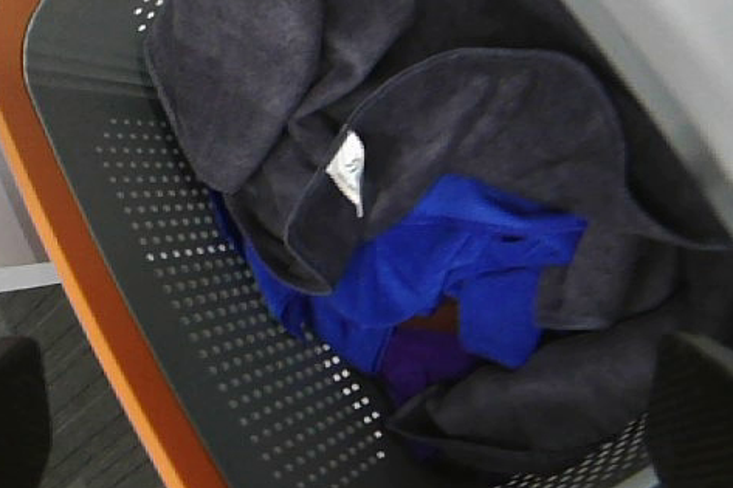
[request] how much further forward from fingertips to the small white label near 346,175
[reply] Along where the gripper points, the separation between its tips and the small white label near 346,175 is 24.7 cm.
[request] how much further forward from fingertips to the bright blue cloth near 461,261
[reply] Along where the gripper points, the separation between its tips and the bright blue cloth near 461,261 is 25.8 cm.
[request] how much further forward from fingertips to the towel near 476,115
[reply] Along where the gripper points, the separation between its tips and the towel near 476,115 is 28.0 cm.
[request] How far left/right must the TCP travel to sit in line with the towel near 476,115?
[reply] The side-to-side move that centers the gripper on the towel near 476,115 is 7.0 cm to the right.
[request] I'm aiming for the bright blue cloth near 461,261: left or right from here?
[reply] To grasp the bright blue cloth near 461,261, the jaws have to slide right.
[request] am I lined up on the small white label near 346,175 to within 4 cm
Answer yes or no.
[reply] no
